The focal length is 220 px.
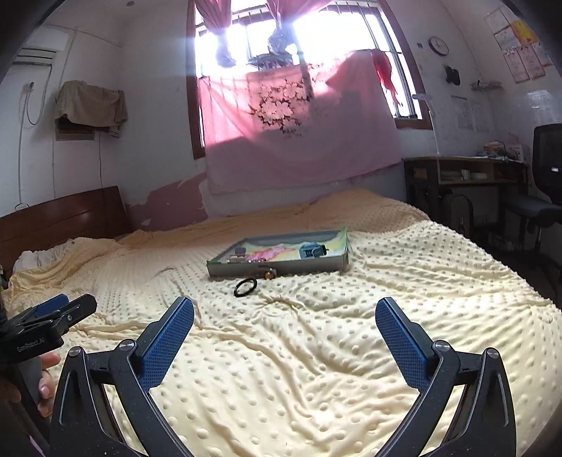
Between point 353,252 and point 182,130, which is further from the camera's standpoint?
point 182,130

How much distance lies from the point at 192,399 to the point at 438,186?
126.5 cm

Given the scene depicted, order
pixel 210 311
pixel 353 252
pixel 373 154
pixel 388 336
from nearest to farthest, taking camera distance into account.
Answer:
pixel 388 336, pixel 210 311, pixel 353 252, pixel 373 154

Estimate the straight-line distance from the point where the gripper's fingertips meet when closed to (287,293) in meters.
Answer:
0.261

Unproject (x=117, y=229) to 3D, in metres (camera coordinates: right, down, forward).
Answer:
(-1.432, -0.072, 1.469)

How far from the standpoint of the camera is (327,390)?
0.181 meters

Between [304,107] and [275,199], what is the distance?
0.667 meters

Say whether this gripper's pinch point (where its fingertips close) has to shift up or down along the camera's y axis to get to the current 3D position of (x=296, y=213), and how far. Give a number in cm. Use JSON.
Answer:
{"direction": "up", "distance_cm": 18.4}

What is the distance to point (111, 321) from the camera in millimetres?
320

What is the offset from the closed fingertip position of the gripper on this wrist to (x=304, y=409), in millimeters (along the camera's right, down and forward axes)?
(20, 132, 32)

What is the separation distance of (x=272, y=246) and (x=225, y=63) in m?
1.511

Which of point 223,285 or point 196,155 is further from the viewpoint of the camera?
point 196,155

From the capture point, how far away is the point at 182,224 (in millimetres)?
1607

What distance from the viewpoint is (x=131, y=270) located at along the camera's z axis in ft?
2.224

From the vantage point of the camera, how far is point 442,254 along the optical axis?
374mm

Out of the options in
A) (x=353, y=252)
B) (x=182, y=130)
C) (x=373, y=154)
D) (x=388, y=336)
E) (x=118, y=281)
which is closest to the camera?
(x=388, y=336)

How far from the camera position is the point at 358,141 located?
1234 millimetres

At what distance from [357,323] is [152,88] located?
7.013 feet

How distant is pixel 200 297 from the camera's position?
433mm

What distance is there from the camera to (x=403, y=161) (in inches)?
47.39

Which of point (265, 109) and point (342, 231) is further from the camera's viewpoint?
point (265, 109)

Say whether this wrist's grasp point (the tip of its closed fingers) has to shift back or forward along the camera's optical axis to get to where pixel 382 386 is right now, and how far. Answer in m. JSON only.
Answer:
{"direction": "forward", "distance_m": 0.034}

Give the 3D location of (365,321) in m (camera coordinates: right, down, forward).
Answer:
(0.114, 0.116, 0.269)

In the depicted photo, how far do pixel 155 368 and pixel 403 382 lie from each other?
0.721 ft

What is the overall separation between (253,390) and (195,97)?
177.3cm

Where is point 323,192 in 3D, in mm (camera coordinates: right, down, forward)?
(265, -295, 1380)

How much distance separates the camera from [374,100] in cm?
114.3
